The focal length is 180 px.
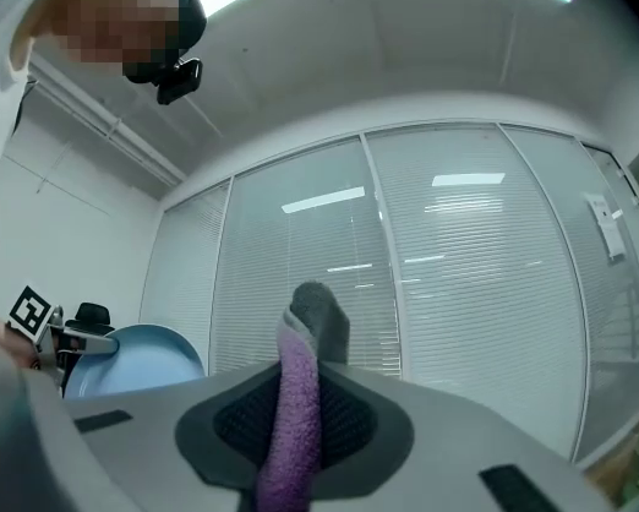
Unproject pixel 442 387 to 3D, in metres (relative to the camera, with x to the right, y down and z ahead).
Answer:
(0.510, 0.515, 0.566)

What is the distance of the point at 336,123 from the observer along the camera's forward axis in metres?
1.27

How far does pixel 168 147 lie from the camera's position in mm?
1771

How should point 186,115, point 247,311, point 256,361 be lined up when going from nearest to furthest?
point 256,361, point 247,311, point 186,115

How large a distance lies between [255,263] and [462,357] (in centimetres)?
112.9

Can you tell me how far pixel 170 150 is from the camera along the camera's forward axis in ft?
5.92

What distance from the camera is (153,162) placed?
139.2 centimetres

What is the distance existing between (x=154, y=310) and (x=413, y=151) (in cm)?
224.5

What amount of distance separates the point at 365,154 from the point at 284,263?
2.768 ft

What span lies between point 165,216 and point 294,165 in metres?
1.51

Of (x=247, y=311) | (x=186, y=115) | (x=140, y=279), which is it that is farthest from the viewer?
(x=186, y=115)

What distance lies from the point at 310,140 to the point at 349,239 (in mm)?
877

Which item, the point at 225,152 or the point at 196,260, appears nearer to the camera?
the point at 196,260

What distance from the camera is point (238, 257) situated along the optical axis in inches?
43.15

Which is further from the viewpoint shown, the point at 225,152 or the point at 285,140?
the point at 225,152

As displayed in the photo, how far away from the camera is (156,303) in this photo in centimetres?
118.2

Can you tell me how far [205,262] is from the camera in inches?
45.28

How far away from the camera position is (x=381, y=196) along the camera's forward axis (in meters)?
0.95

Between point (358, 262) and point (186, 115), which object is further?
point (186, 115)

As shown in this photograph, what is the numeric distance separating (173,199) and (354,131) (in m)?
1.91

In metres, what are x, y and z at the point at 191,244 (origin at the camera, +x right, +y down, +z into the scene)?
(-1.014, -0.109, 1.267)

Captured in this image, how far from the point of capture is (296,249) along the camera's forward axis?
100.0cm

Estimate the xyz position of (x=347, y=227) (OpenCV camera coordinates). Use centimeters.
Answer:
(14.4, -15.1, 95.9)
